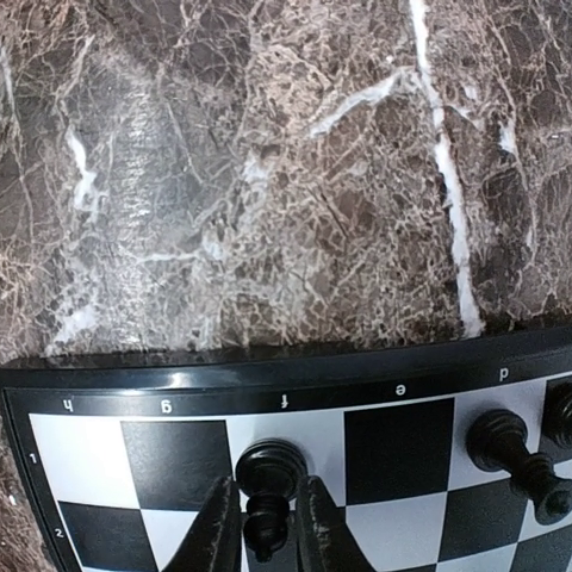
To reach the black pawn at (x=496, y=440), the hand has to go right.
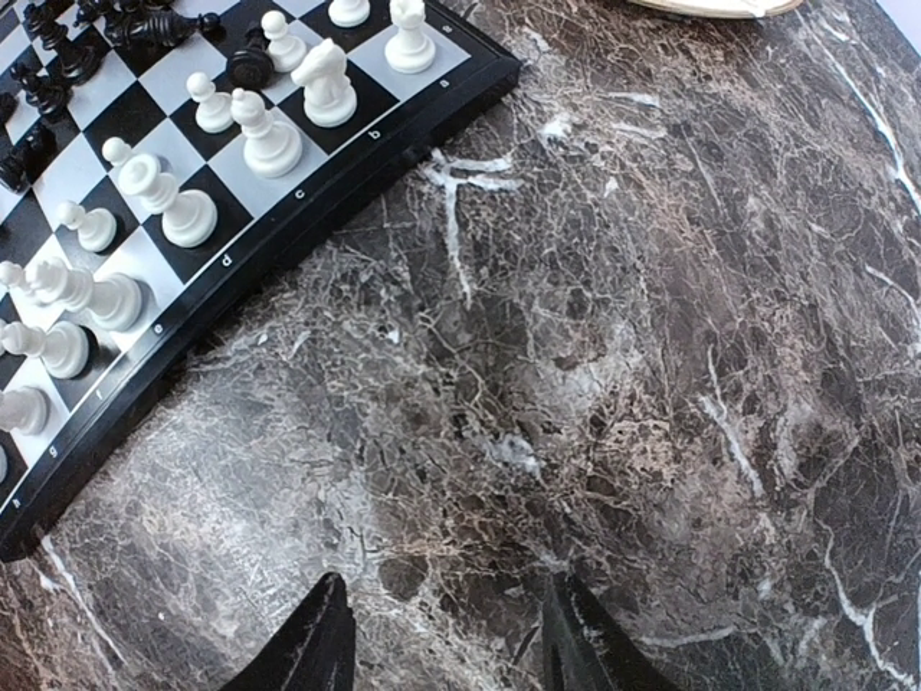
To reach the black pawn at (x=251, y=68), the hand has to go left.
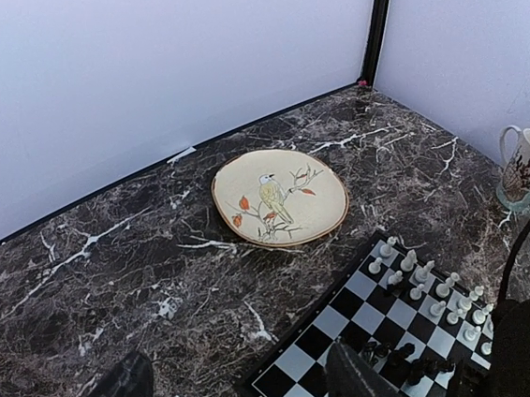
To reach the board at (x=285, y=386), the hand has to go right.
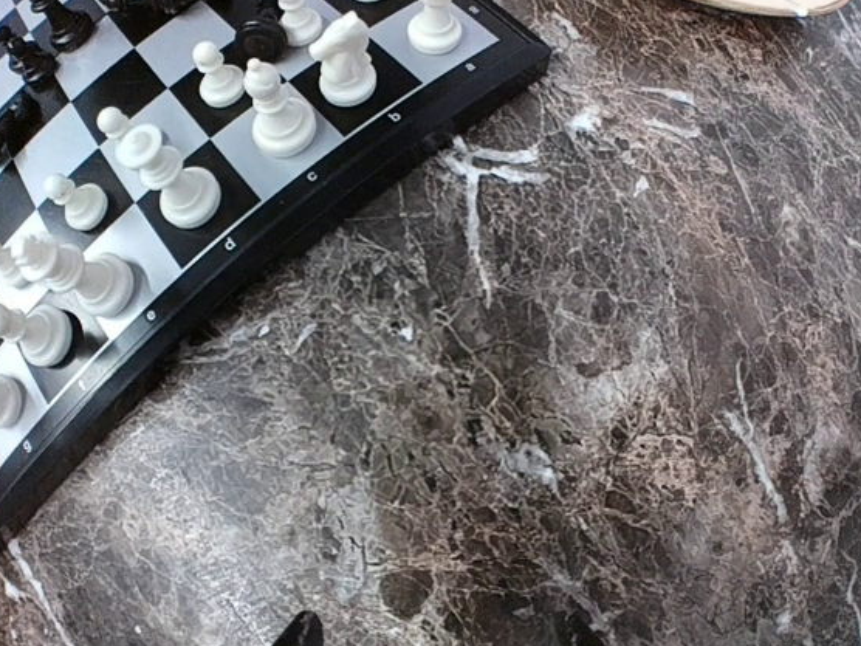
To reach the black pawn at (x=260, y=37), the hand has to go left.
